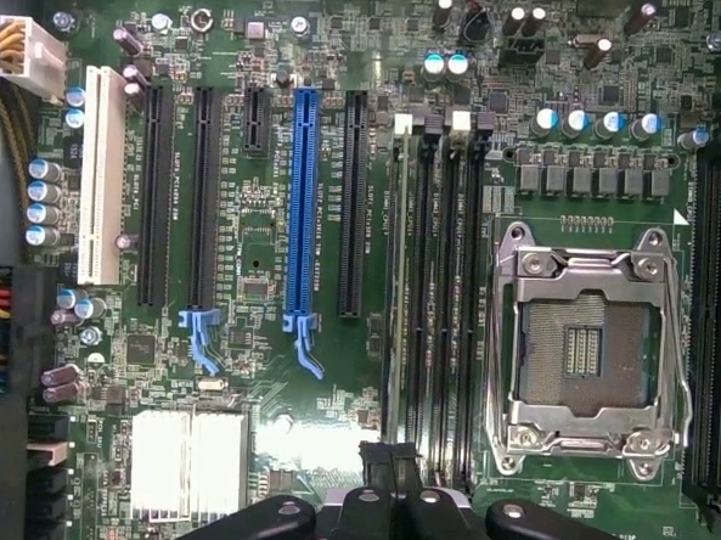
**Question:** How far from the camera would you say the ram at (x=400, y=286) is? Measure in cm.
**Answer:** 18.9

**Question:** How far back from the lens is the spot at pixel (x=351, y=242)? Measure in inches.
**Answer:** 7.7

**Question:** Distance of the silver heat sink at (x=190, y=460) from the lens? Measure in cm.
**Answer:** 18.9

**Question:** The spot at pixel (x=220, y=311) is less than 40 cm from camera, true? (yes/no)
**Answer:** yes

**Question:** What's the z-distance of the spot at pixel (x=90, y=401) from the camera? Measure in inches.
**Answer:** 7.9

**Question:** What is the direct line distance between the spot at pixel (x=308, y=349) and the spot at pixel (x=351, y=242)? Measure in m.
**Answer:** 0.046

